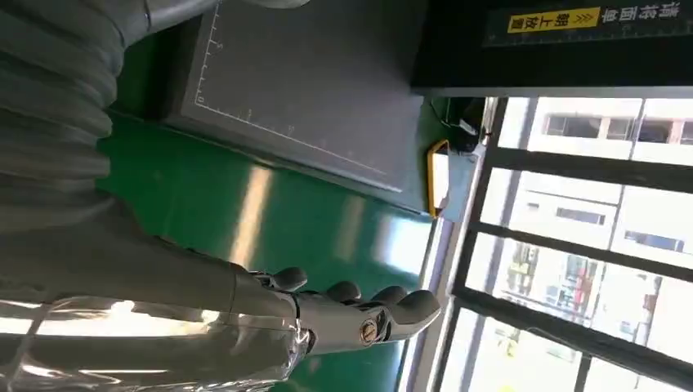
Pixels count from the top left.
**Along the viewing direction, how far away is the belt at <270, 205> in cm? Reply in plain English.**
It's about 36.3 cm away.

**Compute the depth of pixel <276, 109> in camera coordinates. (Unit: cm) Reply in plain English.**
Somewhere near 30.5 cm.

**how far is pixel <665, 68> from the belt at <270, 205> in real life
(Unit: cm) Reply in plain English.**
Looks like 40.7 cm.

